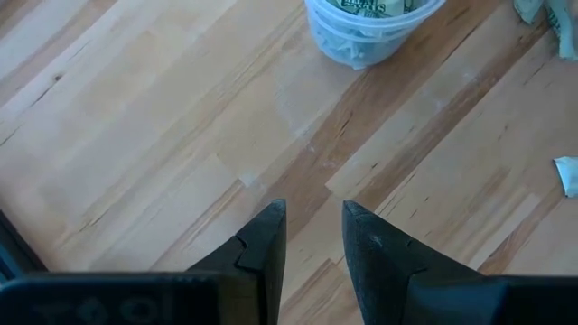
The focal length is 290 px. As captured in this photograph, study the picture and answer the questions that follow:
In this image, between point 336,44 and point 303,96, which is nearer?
point 336,44

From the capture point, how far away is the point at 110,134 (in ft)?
0.863

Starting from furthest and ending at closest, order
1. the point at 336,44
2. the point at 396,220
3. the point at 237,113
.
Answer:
the point at 237,113 → the point at 396,220 → the point at 336,44

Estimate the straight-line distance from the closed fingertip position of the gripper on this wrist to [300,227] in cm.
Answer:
13.6

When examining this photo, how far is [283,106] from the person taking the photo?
25.7 centimetres

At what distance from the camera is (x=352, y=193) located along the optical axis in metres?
0.243

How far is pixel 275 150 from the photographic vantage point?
0.252 metres

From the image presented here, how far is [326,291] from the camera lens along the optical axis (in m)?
0.233

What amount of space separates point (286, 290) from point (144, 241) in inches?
4.99

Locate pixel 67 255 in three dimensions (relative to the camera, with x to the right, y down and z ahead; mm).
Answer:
(-193, 77, 250)

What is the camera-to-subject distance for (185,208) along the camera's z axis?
0.250 m

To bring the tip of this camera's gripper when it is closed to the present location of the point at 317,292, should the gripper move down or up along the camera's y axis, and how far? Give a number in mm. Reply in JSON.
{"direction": "down", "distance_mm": 83}

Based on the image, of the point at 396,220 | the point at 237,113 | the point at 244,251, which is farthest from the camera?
the point at 237,113

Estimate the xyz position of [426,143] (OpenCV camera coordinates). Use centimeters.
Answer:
(11.4, -1.8, 24.5)

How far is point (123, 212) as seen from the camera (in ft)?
0.827

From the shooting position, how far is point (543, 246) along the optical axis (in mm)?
228

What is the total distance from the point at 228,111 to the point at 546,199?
0.895ft

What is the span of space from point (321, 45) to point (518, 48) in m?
0.173

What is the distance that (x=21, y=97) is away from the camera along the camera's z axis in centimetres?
27.3

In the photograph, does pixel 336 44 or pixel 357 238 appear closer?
pixel 357 238

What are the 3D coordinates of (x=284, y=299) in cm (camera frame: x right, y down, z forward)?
(-0.5, 10.8, 23.5)

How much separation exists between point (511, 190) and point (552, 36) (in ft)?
0.462

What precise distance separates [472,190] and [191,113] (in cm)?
24.8

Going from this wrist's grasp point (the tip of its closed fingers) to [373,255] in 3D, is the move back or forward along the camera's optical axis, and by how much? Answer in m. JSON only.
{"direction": "back", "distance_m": 0.035}

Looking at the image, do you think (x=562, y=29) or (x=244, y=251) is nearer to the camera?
(x=244, y=251)

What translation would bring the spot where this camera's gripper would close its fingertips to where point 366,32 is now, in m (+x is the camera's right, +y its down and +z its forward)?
(0.037, -0.103, 0.074)

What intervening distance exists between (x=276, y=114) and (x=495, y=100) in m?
0.187
